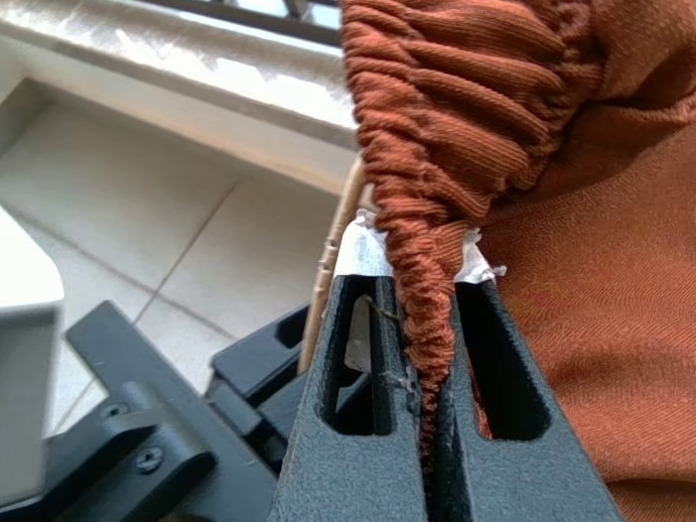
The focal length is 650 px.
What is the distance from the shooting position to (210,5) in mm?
855

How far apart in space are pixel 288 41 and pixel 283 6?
61 millimetres

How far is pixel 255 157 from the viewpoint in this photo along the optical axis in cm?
104.1

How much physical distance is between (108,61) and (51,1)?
19.6cm

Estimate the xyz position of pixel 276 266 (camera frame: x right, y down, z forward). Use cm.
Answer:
(-10.9, 0.9, 102.3)

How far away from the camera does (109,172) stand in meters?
1.239

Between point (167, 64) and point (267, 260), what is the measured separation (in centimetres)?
32.2

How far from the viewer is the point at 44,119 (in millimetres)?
1365

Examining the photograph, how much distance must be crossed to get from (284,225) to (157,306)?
9.60 inches

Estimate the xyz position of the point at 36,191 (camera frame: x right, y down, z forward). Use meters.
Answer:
(-0.601, -0.133, 1.277)

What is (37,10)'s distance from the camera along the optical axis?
1.071 metres

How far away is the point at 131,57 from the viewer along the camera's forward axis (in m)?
0.932

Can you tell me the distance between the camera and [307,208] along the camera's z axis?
105.0cm

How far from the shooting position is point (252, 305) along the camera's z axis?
100.7 cm

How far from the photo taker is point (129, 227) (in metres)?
1.165

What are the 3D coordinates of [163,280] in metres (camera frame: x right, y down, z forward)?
(-0.301, 0.033, 1.085)
